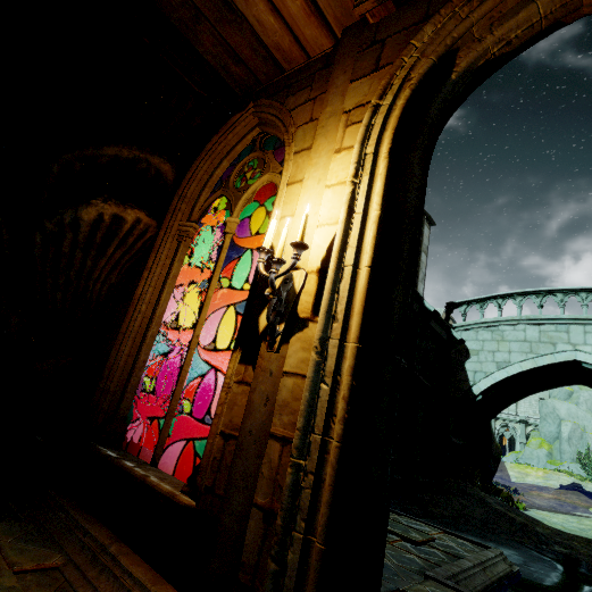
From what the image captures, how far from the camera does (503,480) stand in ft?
119

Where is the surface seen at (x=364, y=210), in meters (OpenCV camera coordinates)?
(0.47, -0.60, 2.55)

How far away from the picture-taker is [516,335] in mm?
14596

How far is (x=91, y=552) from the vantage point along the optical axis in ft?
9.00

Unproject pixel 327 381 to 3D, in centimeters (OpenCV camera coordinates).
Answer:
(18, 50, 218)

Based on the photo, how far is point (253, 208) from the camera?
717 cm

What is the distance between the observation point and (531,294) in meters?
15.0

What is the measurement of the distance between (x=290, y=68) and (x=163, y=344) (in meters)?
3.72

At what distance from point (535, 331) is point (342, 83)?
14.3 m

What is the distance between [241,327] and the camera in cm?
309

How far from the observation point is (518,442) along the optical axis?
45.2m

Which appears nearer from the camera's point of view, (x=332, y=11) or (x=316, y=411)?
(x=316, y=411)

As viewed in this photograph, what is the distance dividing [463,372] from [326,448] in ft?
48.6

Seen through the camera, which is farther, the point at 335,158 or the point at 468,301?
the point at 468,301

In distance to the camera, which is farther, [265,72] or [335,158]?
[265,72]

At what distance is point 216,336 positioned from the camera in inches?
263

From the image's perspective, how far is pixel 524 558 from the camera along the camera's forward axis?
27.0 ft

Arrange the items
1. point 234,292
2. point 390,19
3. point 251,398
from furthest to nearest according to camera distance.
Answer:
point 234,292
point 390,19
point 251,398

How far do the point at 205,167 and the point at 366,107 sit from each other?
259 centimetres

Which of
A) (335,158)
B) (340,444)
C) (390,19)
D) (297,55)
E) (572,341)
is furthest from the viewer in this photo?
(572,341)

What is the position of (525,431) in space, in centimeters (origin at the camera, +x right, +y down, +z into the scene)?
(2678, 1577, 4512)

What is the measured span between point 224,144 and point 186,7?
4.98 feet

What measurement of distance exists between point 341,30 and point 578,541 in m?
14.6
